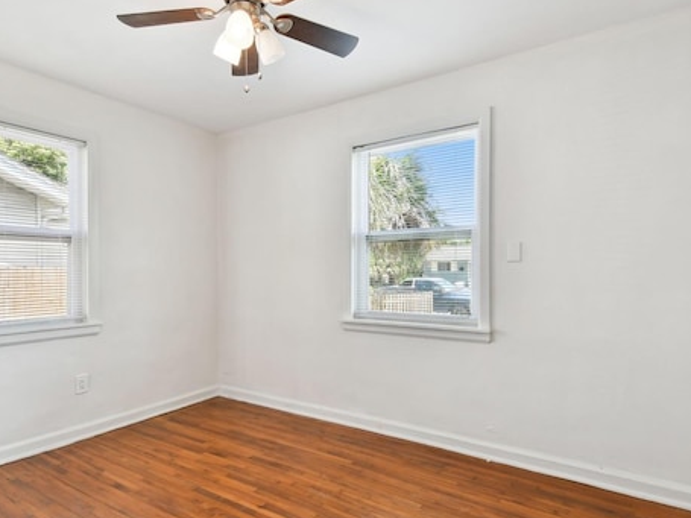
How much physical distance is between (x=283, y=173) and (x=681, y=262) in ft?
9.46

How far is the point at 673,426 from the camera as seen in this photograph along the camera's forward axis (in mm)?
2268

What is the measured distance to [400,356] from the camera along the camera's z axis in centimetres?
317

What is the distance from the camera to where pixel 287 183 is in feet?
12.4

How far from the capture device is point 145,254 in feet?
11.8

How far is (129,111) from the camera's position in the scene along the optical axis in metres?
3.49

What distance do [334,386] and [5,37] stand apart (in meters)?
3.16

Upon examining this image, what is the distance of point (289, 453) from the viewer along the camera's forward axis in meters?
2.85

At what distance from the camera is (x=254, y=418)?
3519 millimetres

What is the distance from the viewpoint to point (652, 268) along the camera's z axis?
2334 millimetres

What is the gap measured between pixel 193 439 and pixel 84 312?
1.29m

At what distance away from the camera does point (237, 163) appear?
4104 mm

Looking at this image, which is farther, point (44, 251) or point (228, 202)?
point (228, 202)

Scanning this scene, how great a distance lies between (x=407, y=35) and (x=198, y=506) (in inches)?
111

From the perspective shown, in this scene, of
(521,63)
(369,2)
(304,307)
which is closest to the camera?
(369,2)

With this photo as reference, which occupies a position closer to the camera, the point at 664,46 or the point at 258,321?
the point at 664,46

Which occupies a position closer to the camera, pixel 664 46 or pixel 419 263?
pixel 664 46

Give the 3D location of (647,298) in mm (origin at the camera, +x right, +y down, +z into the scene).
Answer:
(1634, 217, 2343)

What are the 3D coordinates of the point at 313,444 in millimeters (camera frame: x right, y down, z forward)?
(-232, 1323, 3003)

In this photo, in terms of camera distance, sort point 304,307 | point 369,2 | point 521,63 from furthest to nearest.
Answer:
point 304,307
point 521,63
point 369,2

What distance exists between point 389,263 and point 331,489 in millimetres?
1652

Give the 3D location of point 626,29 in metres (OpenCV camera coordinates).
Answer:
(1.54, -1.26, 2.42)

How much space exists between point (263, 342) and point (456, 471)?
6.59 feet
